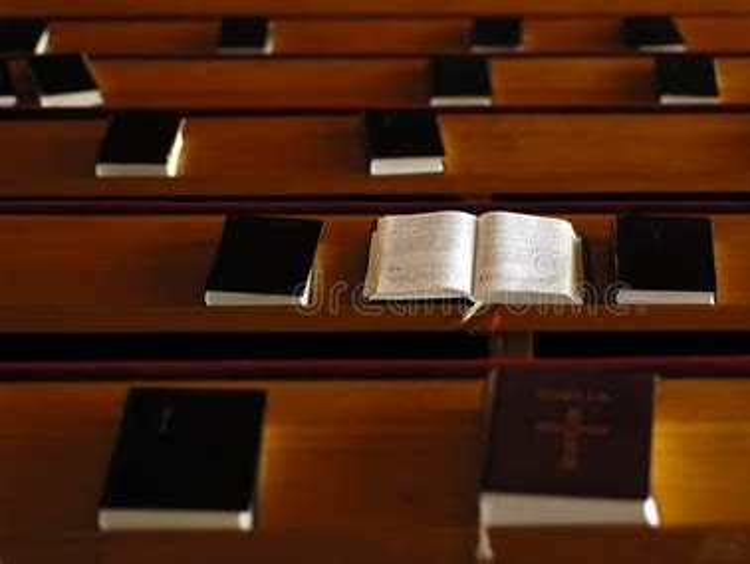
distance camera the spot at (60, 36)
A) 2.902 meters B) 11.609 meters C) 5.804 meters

A)

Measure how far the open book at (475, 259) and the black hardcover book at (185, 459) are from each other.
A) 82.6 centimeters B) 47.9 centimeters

B)

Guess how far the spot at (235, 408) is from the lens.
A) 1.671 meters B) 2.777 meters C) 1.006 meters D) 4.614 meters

A)

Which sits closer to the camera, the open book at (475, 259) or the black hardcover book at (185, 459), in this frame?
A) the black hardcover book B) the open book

A)

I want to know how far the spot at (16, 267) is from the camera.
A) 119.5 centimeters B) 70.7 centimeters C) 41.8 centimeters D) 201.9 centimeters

D)

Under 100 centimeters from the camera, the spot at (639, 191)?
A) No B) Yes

A)

